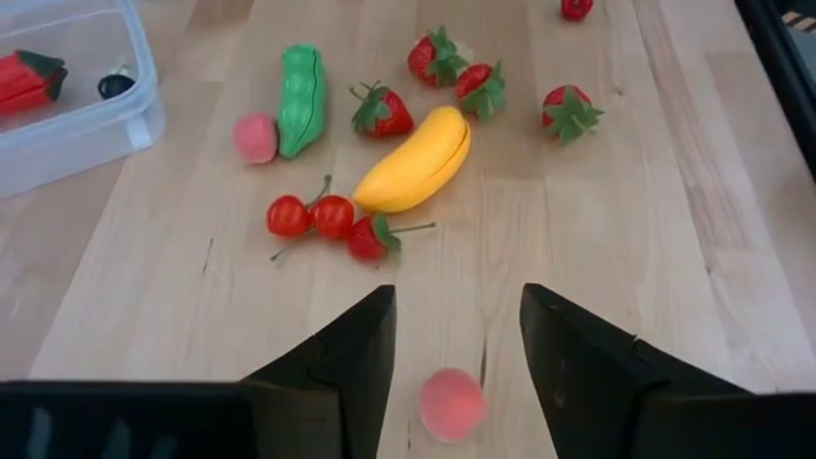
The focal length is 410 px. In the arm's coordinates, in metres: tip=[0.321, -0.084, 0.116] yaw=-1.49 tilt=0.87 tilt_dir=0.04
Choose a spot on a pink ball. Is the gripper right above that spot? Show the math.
Pink ball: at (451, 402)
Going straight down, the gripper lands at: (419, 384)
Offset right in the picture: about 0.014 m
Offset up in the picture: about -0.011 m
Picture right, in the arm's axes = (cos(yaw), sin(yaw)) = (cos(-1.49), sin(-1.49)) = (0.081, -0.997)
Picture up, in the arm's axes = (-sin(yaw), cos(yaw)) = (0.997, 0.081)
Move = offset right * picture right + offset up * picture up = 0.014 * (0.081, -0.997) + (-0.011) * (0.997, 0.081) = (-0.010, -0.015) m
New position = tip + move = (0.321, -0.084) + (-0.010, -0.015) = (0.311, -0.099) m
Distance to move = sqrt((-0.010)^2 + (-0.015)^2) = 0.018 m
Lined up (within 0.02 m)? 0.018 < 0.02, so yes
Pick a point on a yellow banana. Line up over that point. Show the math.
Yellow banana: at (412, 172)
Going straight down, the gripper lands at: (419, 384)
Offset right in the picture: about -0.006 m
Offset up in the picture: about 0.112 m
Picture right, in the arm's axes = (cos(yaw), sin(yaw)) = (cos(-1.49), sin(-1.49)) = (0.081, -0.997)
Picture up, in the arm's axes = (-sin(yaw), cos(yaw)) = (0.997, 0.081)
Move = offset right * picture right + offset up * picture up = -0.006 * (0.081, -0.997) + 0.112 * (0.997, 0.081) = (0.111, 0.015) m
New position = tip + move = (0.321, -0.084) + (0.111, 0.015) = (0.432, -0.069) m
Distance to move = sqrt(0.111^2 + 0.015^2) = 0.112 m
Already lined up (within 0.02 m)? 0.112 >= 0.02, so no
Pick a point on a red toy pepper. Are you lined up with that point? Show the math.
Red toy pepper: at (32, 72)
Going straight down, the gripper lands at: (419, 384)
Offset right in the picture: about -0.256 m
Offset up in the picture: about 0.187 m
Picture right, in the arm's axes = (cos(yaw), sin(yaw)) = (cos(-1.49), sin(-1.49)) = (0.081, -0.997)
Picture up, in the arm's axes = (-sin(yaw), cos(yaw)) = (0.997, 0.081)
Move = offset right * picture right + offset up * picture up = -0.256 * (0.081, -0.997) + 0.187 * (0.997, 0.081) = (0.166, 0.270) m
New position = tip + move = (0.321, -0.084) + (0.166, 0.270) = (0.487, 0.186) m
Distance to move = sqrt(0.166^2 + 0.270^2) = 0.317 m
Lined up (within 0.02 m)? 0.317 >= 0.02, so no
